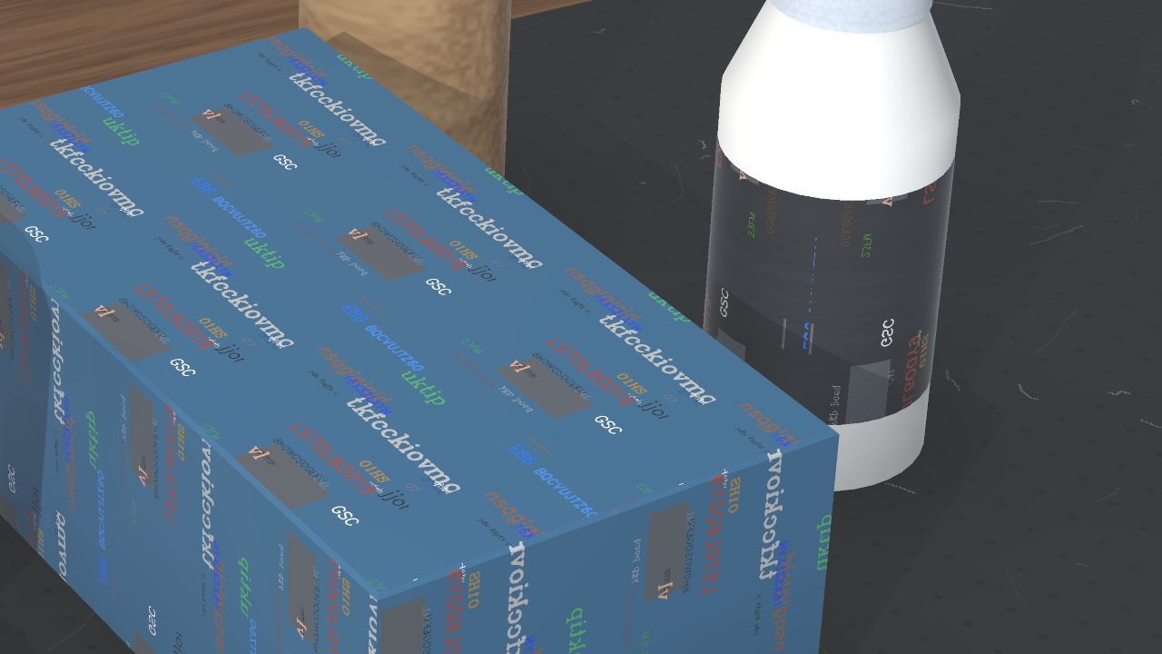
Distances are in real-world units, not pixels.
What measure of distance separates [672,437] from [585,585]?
0.102ft

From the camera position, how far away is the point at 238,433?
0.641m

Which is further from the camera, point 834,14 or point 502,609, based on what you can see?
point 834,14

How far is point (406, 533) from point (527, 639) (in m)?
0.028

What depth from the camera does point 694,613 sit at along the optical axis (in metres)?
0.650

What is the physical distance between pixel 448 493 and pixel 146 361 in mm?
63

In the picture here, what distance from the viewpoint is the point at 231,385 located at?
653 mm

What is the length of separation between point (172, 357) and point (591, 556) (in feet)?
0.272

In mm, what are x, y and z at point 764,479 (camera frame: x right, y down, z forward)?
(30, 25, 645)

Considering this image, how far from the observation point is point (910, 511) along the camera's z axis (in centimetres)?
73.7

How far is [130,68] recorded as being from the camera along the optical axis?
2680 millimetres

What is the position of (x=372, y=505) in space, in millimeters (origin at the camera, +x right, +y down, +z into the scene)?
(-33, 28, 625)

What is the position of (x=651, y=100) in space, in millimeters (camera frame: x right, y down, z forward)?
(16, -50, 871)

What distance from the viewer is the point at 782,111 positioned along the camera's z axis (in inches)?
27.77

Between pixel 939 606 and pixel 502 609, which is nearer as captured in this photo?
pixel 502 609

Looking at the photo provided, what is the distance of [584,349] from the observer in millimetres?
668

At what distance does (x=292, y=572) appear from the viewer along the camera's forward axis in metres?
0.626

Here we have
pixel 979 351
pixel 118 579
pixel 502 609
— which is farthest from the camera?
pixel 979 351

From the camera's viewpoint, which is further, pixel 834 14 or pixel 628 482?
pixel 834 14

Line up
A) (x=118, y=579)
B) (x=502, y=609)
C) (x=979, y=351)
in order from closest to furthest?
1. (x=502, y=609)
2. (x=118, y=579)
3. (x=979, y=351)

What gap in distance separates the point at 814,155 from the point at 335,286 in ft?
0.297

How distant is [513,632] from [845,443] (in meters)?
0.129

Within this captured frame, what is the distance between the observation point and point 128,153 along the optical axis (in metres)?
0.718
